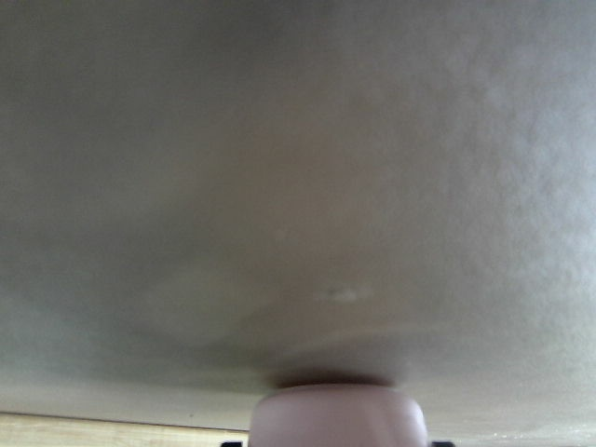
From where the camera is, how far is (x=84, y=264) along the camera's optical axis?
0.059 m

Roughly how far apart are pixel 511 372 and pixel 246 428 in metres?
0.242

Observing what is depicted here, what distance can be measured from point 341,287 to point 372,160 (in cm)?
3.2

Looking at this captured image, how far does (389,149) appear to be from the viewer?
0.038m

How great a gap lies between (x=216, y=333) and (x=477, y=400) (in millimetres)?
143

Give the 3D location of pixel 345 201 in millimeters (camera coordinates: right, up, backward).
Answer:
(5, 2, -45)

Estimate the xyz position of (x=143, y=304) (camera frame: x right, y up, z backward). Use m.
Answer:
(-0.027, -0.014, -0.074)

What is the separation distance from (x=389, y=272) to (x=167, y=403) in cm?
16.2

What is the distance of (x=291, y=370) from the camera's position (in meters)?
0.124

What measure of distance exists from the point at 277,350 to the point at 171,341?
25 millimetres

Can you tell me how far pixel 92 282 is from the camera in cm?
6.5

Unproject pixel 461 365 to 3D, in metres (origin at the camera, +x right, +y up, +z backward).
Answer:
(0.045, -0.040, -0.119)

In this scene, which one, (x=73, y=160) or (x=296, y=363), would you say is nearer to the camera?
(x=73, y=160)

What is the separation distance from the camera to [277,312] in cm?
7.7

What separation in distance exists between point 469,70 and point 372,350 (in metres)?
0.084

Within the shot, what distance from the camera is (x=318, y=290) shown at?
67 mm

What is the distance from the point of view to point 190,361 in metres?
0.113

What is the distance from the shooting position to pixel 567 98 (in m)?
0.032

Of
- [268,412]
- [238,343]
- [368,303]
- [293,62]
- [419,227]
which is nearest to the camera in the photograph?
[293,62]

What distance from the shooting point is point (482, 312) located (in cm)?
7.7

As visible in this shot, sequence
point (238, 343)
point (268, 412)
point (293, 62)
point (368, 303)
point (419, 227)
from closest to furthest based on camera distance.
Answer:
point (293, 62) < point (419, 227) < point (368, 303) < point (238, 343) < point (268, 412)

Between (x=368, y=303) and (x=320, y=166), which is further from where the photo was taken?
(x=368, y=303)

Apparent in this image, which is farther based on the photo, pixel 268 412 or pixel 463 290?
pixel 268 412
